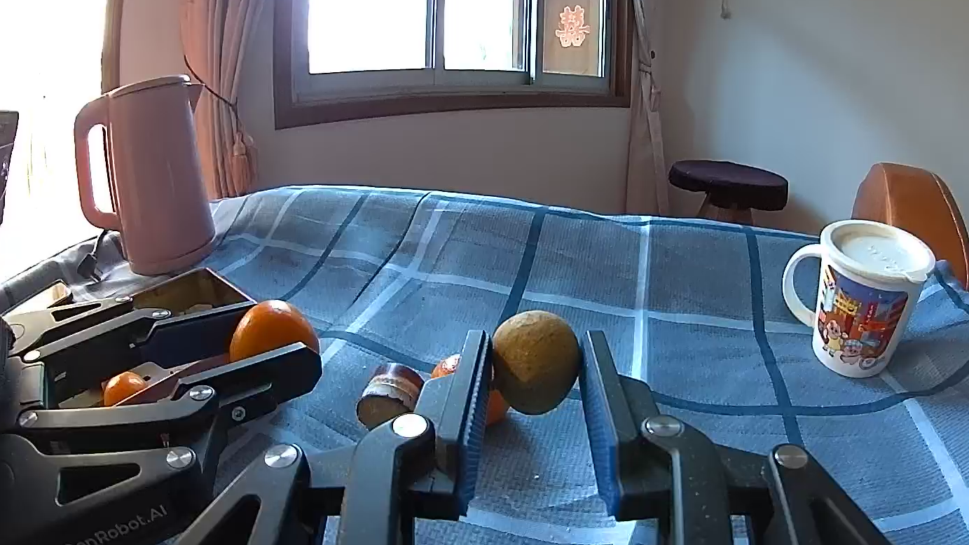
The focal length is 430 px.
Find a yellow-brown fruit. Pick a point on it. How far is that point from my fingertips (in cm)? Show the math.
Where the fingertips would meet: at (534, 350), depth ≈ 12.9 cm
Yellow-brown fruit: at (535, 354), depth ≈ 10.6 cm
Ahead = object depth - fingertip depth = 10.6 - 12.9 = -2.3 cm
Right of the fingertips ≈ 0.0 cm
Down from the fingertips ≈ -0.5 cm
Total distance = √(ahead² + right² + down²) = √((-2.3)² + 0.0² + (-0.5)²) = 2.4 cm
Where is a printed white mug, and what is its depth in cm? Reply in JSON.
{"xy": [874, 266], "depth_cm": 22.4}
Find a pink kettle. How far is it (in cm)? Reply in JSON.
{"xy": [162, 212], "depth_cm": 36.3}
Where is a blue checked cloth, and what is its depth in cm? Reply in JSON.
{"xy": [360, 259], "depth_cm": 39.2}
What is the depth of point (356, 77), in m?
1.255
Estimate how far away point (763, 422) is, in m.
0.216
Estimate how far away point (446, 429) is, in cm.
7.7
